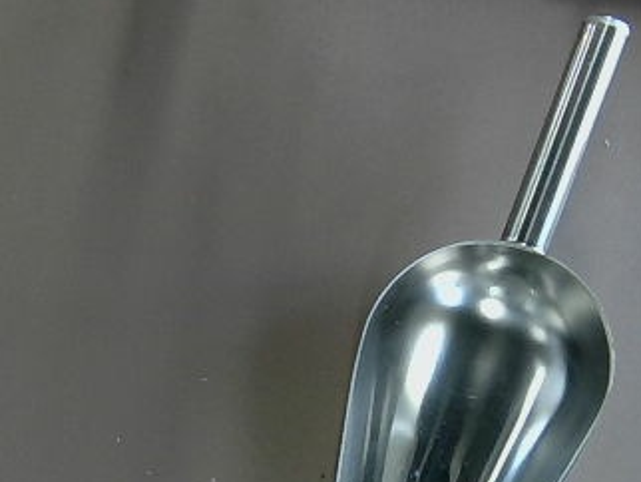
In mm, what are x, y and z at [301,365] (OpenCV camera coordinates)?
(-8, 53, 387)

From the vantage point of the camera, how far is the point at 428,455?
1.194 feet

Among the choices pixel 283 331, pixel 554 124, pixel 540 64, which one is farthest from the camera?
pixel 540 64

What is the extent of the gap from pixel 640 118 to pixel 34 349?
28.1 centimetres

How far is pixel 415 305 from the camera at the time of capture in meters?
0.360

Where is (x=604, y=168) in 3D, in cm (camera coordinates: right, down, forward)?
(12.4, -3.1, 40.9)

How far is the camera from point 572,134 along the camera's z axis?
0.357m

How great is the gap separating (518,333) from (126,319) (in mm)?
162

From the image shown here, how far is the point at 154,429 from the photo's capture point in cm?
37.9

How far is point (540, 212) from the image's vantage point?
35.7 centimetres

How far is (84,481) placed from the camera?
0.374 m

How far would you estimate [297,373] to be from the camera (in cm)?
38.6

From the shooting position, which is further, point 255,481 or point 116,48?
point 116,48

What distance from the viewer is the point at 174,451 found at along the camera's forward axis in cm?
37.8

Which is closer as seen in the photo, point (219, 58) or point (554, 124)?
point (554, 124)

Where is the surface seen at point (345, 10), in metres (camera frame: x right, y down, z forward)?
(0.011, -0.101, 0.417)

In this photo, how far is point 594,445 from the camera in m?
0.386

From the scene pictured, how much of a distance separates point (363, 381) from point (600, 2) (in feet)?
0.670

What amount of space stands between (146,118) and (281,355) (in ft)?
0.389

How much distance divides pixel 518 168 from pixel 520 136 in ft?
0.047

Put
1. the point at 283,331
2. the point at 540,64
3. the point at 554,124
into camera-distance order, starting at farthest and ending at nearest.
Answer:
the point at 540,64
the point at 283,331
the point at 554,124

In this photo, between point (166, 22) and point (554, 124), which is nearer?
point (554, 124)

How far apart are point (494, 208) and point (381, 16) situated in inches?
3.89
